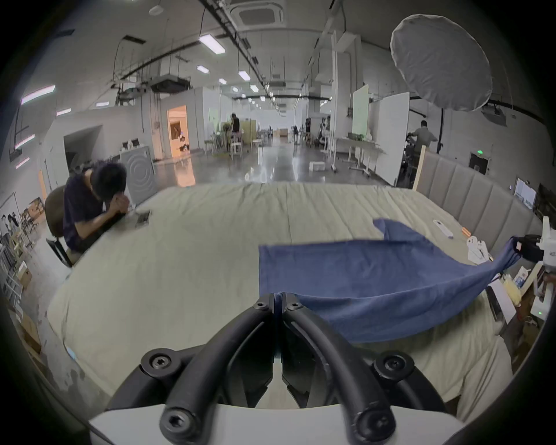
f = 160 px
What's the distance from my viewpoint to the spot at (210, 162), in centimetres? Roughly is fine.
436 cm
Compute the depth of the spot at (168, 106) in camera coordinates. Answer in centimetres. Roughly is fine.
487 cm
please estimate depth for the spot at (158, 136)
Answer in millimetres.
5223 mm
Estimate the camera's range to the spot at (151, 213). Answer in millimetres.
686 mm
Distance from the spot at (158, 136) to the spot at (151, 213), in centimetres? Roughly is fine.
737 cm
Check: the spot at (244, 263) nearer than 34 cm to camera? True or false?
false
